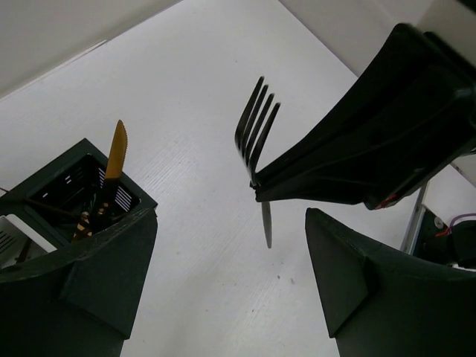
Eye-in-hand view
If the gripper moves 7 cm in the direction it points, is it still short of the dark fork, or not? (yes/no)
no
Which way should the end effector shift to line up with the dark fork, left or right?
right
